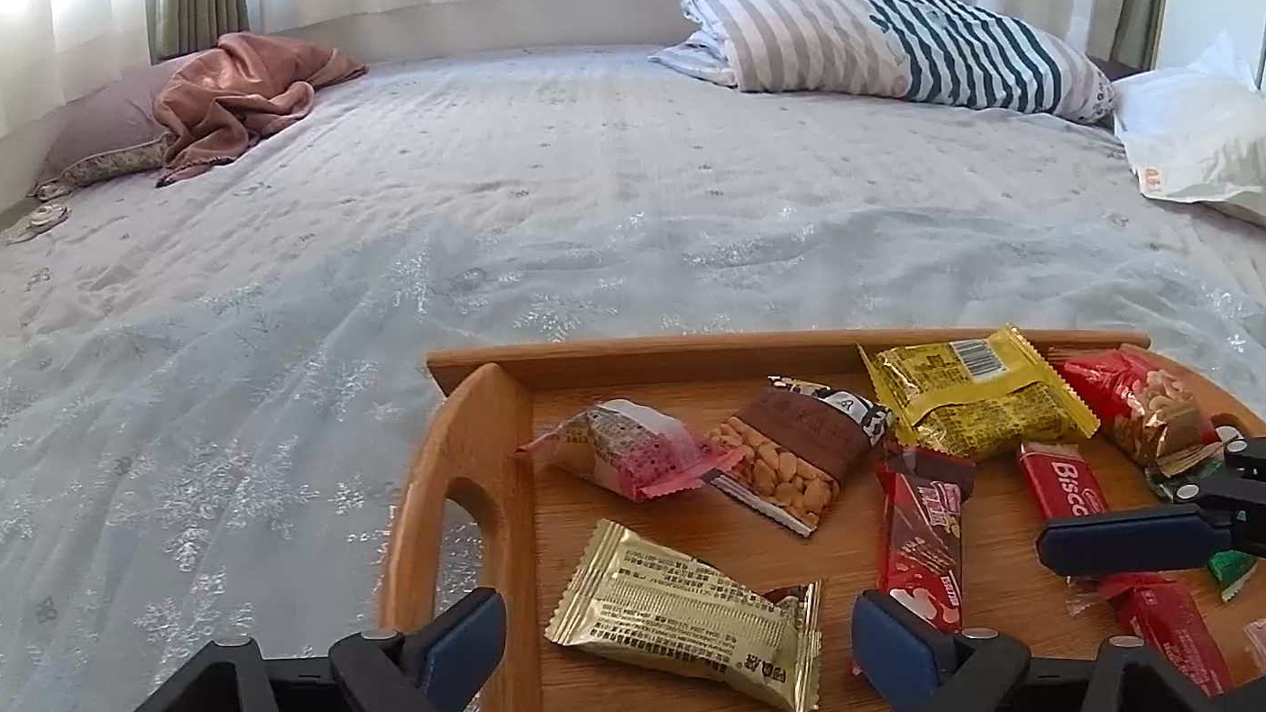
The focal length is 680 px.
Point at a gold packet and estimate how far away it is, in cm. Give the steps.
Location: (689, 616)
Edge pixels: (571, 579), (820, 652)
Span in the image = sqrt((820 - 571)^2 + (652 - 579)^2) = 259 px
Physical span ≈ 7.2 cm
Distance = focal length * physical span / span in the image = 680 * 7.2 / 259 = 18.9 cm
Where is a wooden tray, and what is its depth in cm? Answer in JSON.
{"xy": [486, 445], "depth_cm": 21.8}
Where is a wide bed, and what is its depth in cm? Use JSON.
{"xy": [599, 211], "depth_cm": 45.2}
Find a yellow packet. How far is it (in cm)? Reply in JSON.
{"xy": [977, 405], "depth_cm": 25.4}
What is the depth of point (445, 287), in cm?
33.3
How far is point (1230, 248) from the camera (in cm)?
58.6
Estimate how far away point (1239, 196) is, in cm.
65.6
